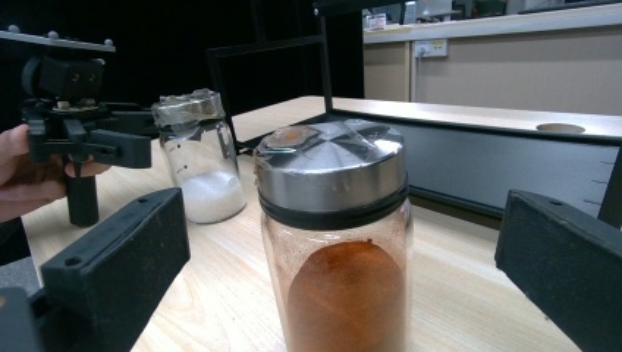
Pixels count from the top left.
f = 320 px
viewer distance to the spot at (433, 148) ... 42.8 cm
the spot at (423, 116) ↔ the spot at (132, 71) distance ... 119.9 cm
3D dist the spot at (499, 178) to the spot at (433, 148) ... 10.8 cm
